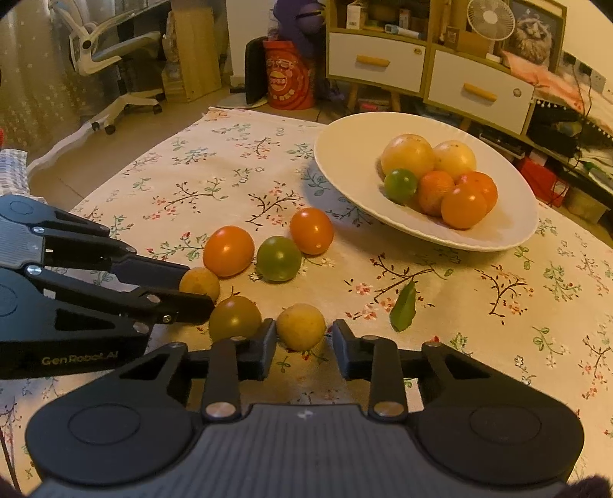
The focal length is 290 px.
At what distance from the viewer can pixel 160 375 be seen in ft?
0.217

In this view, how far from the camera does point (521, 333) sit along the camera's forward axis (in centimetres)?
15.0

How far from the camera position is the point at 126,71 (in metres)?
1.245

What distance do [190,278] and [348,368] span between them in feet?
0.366

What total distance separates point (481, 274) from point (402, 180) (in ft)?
0.312

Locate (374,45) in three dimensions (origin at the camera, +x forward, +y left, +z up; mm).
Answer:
(765, -246, 752)

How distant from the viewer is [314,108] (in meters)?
1.182

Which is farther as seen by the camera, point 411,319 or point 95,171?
point 95,171

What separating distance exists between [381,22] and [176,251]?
1.118 meters

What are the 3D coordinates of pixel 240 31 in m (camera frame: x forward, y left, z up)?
(1.207, 0.366, 1.311)

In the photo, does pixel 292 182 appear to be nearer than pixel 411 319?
No

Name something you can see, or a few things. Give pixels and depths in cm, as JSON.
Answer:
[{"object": "olive tomato", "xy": [235, 318], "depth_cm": 14.1}, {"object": "white plate", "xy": [345, 153], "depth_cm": 24.4}, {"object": "green leaf", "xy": [402, 307], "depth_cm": 17.2}]

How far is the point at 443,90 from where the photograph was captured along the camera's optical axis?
763mm

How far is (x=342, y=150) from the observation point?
0.244 meters

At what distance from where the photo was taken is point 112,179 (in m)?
0.282

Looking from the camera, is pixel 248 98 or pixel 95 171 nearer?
pixel 95 171

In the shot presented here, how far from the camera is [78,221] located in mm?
134

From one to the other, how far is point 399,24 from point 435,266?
110.0 centimetres
